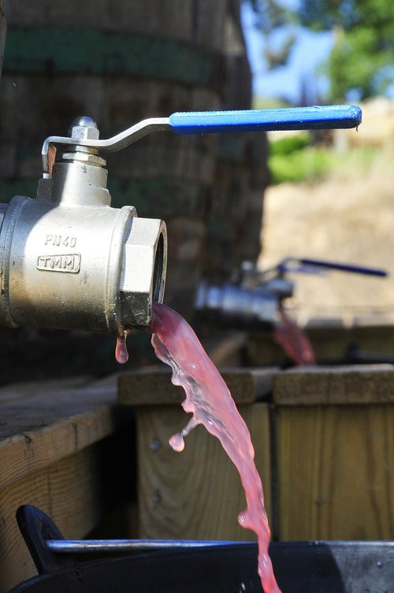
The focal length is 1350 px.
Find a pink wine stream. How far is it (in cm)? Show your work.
Position in the image: (214, 419)
Opposite edges: (157, 303), (278, 591)
Span in pixels = sqrt((278 - 157)**2 + (591 - 303)**2) = 312 px
Real span ~ 21.9 cm
Depth = focal length * real span / span in pixels = 1350 * 21.9 / 312 = 94.8 cm
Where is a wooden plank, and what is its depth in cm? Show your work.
Position in the image: (172, 394)
Opposite edges: (119, 389), (272, 383)
Span in pixels = sqrt((272 - 119)**2 + (389 - 383)**2) = 153 px
Real span ~ 13.3 cm
Depth = focal length * real span / span in pixels = 1350 * 13.3 / 153 = 117.4 cm
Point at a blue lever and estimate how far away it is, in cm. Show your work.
Position in the image: (265, 119)
Opposite edges: (169, 124), (360, 116)
Span in pixels = sqrt((360 - 169)**2 + (124 - 116)**2) = 191 px
Real span ~ 12.4 cm
Depth = focal length * real span / span in pixels = 1350 * 12.4 / 191 = 87.6 cm
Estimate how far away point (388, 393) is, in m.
1.20
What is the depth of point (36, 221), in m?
0.90
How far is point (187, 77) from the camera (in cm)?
162.6
